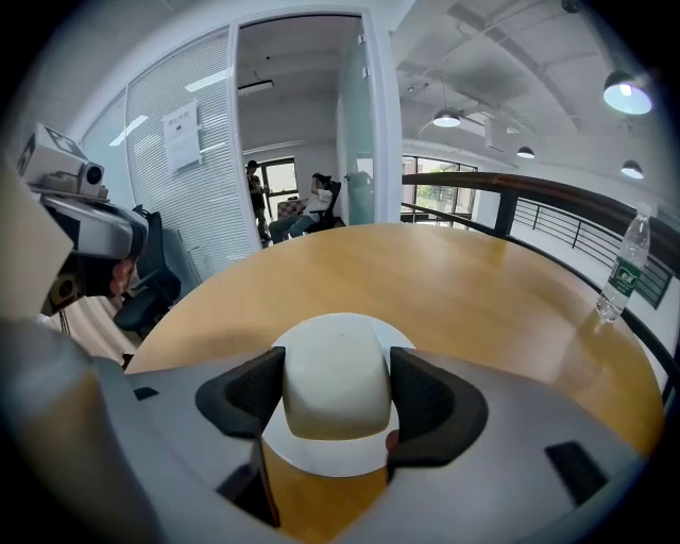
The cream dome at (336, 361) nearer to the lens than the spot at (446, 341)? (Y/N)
Y.
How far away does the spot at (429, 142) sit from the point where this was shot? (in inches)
125.7 inches.
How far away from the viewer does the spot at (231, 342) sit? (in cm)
17.1 centimeters.
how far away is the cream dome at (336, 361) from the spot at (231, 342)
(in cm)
17.2 centimeters.
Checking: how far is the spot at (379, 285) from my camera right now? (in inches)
10.3 inches.
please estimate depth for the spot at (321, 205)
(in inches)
82.1 inches.
